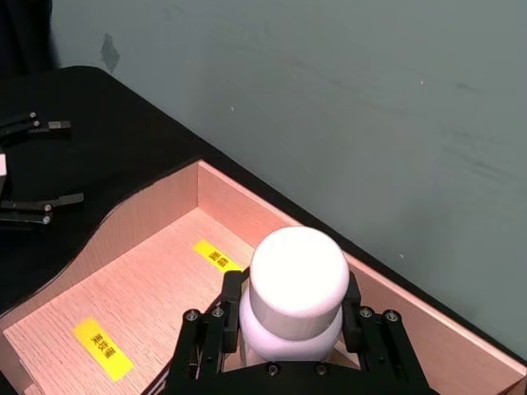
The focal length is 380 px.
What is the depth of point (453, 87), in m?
0.321
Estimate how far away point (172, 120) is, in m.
0.638
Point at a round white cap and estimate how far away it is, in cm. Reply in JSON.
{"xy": [298, 285], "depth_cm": 12.1}
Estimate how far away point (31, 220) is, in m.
0.285
